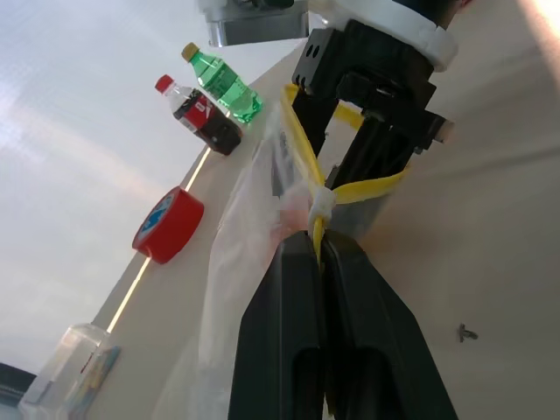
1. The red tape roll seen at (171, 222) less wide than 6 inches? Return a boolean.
True
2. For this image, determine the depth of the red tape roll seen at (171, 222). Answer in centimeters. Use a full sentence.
The red tape roll seen at (171, 222) sits 47.9 centimeters from the camera.
